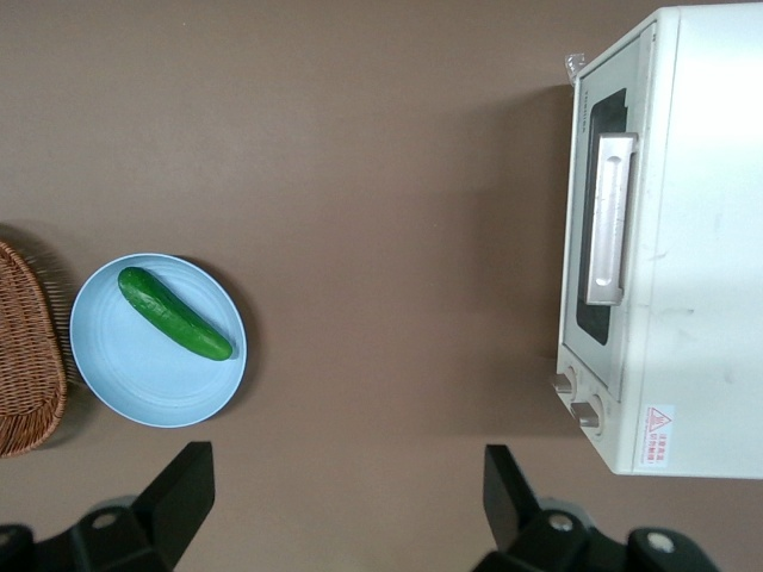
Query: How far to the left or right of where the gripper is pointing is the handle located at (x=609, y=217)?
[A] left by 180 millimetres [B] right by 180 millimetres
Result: [B]
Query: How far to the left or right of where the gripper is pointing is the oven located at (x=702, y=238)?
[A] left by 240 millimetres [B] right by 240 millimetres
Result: [B]
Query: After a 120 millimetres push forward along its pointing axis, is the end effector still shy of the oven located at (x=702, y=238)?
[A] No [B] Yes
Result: [B]
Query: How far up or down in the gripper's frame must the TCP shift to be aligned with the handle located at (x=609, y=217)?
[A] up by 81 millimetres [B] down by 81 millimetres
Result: [A]
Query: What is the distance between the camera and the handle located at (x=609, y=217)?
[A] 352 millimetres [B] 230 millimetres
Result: [A]
